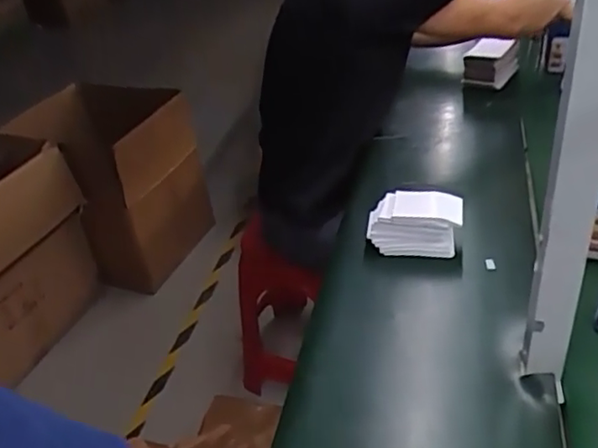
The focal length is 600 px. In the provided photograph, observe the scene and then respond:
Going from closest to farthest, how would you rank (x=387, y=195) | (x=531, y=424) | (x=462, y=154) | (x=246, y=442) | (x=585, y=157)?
1. (x=585, y=157)
2. (x=531, y=424)
3. (x=387, y=195)
4. (x=462, y=154)
5. (x=246, y=442)

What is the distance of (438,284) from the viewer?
85.1cm

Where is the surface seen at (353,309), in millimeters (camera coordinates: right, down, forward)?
(74, 117, 811)

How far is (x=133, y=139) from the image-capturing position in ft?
5.73

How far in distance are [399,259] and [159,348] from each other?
1.09 meters

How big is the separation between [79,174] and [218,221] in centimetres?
47.5

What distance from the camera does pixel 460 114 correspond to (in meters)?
1.26

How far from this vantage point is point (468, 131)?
120.1cm

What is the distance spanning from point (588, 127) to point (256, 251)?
1.00 m

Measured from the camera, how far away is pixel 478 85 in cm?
124.9

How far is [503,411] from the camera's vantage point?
677mm

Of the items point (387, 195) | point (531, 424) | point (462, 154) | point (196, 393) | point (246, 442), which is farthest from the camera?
point (196, 393)

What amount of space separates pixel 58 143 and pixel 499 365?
1398 mm

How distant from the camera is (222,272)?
6.228 feet

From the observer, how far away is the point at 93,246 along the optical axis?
1.88 metres

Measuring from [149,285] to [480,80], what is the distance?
1212 millimetres

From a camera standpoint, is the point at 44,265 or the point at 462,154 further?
the point at 44,265

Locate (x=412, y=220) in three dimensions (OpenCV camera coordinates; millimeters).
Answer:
(166, -5, 868)

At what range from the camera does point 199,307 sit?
1838mm

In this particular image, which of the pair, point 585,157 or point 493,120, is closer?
point 585,157

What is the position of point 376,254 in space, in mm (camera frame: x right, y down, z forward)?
(116, 46, 892)

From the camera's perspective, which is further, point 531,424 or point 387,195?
point 387,195

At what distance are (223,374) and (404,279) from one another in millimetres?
944
